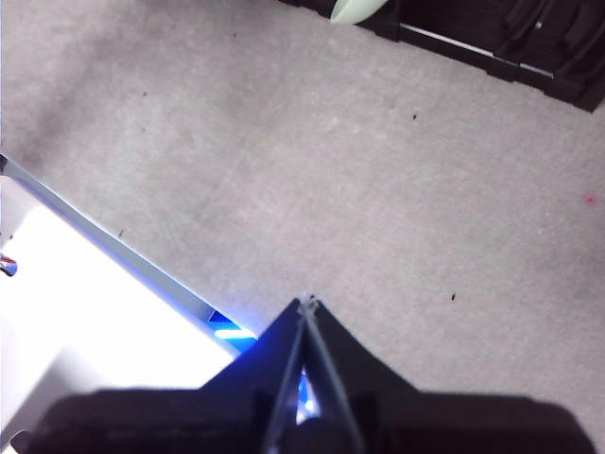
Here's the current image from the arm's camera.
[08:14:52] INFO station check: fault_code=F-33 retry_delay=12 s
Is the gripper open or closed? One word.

Closed

Could you work out the distance between the rack @ (483, 42) and the spot at (95, 96)? No need to be exact. Write numbers in words.

forty-two centimetres

Which is further off, the rack @ (483, 42) or the spot at (95, 96)?

the spot at (95, 96)

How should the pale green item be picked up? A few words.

Gently, by its exposed edge.

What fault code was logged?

The logged fault code was F-33.

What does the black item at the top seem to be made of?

It seems to be made of plastic.

